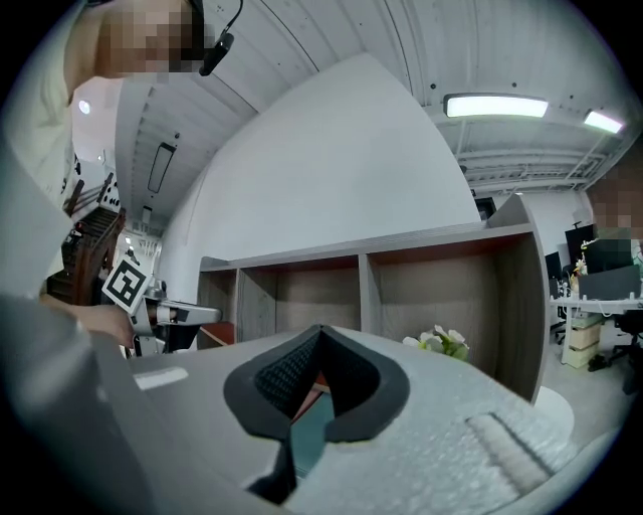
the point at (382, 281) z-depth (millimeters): 309
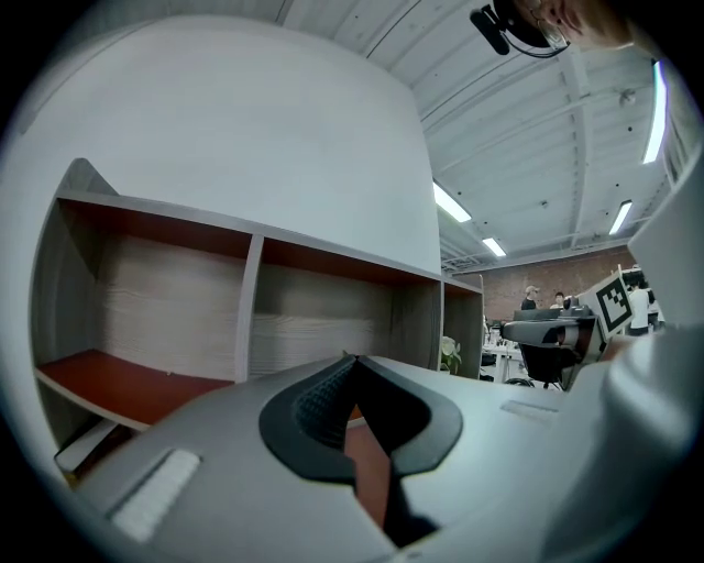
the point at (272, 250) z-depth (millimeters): 187
